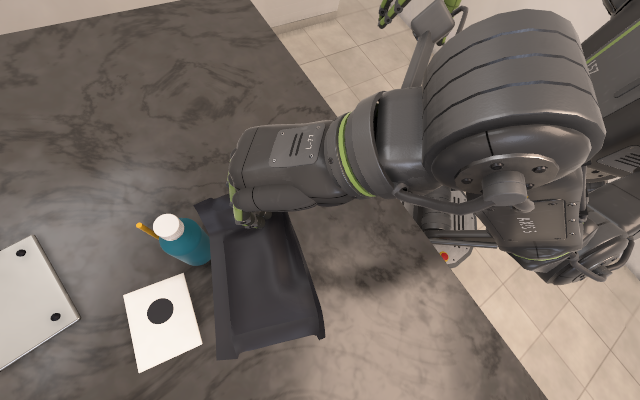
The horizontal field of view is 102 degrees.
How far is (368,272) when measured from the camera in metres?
0.557

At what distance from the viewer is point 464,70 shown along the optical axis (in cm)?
11.0

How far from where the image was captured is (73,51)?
0.615m

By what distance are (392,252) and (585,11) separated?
173.1cm

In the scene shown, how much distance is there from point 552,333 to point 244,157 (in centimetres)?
191.9

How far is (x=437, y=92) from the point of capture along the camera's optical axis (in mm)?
121

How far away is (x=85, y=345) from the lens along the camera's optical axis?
1.398 ft

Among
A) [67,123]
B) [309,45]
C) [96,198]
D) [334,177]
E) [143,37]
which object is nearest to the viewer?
[334,177]

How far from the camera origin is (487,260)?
4.880 feet

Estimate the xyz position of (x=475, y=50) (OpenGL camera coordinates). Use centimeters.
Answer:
(6.4, 6.2, -10.9)

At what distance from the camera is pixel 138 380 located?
1.387 ft

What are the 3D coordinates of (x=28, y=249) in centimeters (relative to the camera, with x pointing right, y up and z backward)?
(-50.2, -8.5, -45.2)

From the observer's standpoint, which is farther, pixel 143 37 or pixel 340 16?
pixel 340 16

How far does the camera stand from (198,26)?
71.5cm

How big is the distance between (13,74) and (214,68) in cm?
41.2

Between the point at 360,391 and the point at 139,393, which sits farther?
the point at 360,391

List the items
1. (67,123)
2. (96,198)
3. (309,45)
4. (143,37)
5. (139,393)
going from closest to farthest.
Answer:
(139,393) → (96,198) → (67,123) → (143,37) → (309,45)

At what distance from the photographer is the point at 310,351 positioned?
0.483 meters

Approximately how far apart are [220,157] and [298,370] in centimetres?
45.7

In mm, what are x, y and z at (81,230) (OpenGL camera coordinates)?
(-440, -56, -485)

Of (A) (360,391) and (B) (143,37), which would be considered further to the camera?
(B) (143,37)

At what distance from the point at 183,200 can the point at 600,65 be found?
89.1 centimetres

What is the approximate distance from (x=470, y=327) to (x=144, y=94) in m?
0.892
